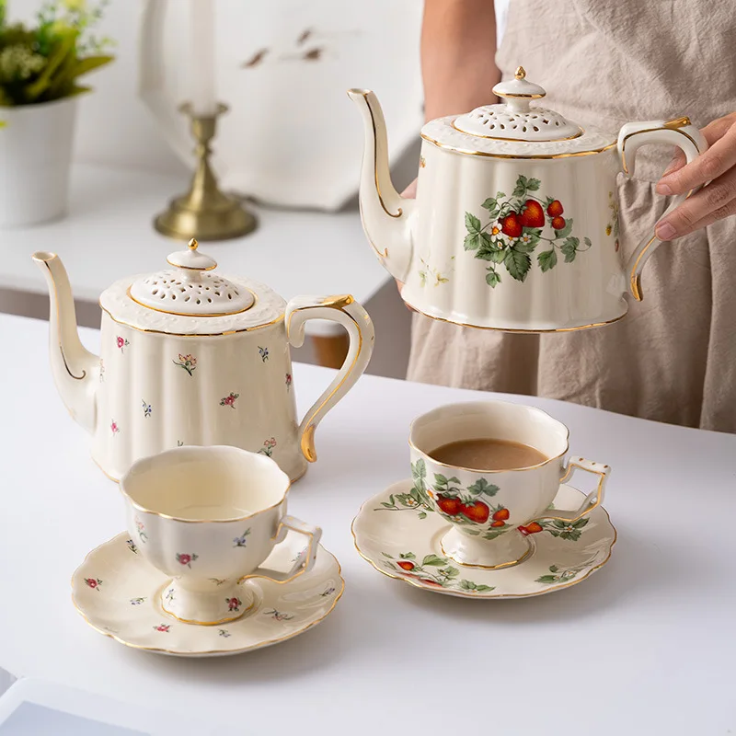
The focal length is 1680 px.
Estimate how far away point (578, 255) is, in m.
0.984
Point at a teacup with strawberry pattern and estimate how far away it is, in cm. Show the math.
Pixel: (495, 492)
Opposite edges: (412, 463), (602, 501)
Apparent size = √((602 − 412)² + (501 − 463)²) = 194 px
True size ≈ 11.0 cm
Depth = focal length × true size ÷ apparent size = 1680 × 11.0 ÷ 194 = 95.3 cm
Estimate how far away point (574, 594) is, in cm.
95.5
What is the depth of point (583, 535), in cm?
100.0
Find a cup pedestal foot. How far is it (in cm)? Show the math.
Pixel: (486, 549)
Opposite edges: (442, 547), (531, 551)
Apparent size = √((531 − 442)² + (551 − 547)²) = 89 px
True size ≈ 5.2 cm
Depth = focal length × true size ÷ apparent size = 1680 × 5.2 ÷ 89 = 98.2 cm
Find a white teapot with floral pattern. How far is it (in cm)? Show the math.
Pixel: (511, 213)
Opposite edges: (362, 211), (676, 205)
Apparent size = √((676 − 362)² + (211 − 205)²) = 314 px
True size ≈ 18.4 cm
Depth = focal length × true size ÷ apparent size = 1680 × 18.4 ÷ 314 = 98.4 cm
